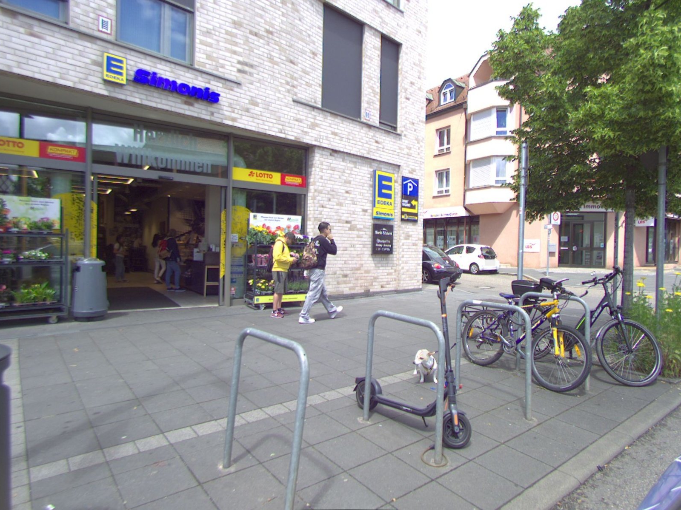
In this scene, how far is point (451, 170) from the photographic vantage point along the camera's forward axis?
2753 centimetres

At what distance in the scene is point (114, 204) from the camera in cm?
2115

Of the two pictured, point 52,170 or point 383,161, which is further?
point 383,161

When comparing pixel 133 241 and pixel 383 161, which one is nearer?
pixel 383 161

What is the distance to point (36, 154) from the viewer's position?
7306mm

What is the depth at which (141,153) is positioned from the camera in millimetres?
8179

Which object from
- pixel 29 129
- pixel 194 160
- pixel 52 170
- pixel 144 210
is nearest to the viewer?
pixel 52 170

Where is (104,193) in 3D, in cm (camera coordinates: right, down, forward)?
(-967, -244, 1756)

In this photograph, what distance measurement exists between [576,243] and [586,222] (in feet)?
4.27

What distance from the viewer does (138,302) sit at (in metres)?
9.29

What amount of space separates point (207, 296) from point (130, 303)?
6.31 feet

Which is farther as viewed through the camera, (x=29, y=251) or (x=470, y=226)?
(x=470, y=226)

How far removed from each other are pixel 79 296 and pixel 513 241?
2205cm

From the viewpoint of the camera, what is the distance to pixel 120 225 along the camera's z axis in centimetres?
2136

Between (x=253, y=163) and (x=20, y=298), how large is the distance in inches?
250

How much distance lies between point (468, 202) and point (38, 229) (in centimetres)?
2238

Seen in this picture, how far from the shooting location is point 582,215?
2493cm

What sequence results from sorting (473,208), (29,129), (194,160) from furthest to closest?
(473,208)
(29,129)
(194,160)

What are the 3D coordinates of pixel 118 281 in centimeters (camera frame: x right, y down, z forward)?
(-734, 83, 1415)

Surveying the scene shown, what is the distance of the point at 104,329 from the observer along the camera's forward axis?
6.61 metres

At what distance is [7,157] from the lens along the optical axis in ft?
23.1

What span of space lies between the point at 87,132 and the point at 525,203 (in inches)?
298

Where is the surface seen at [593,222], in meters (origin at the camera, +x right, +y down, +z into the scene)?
(14.75, -1.81, 24.33)
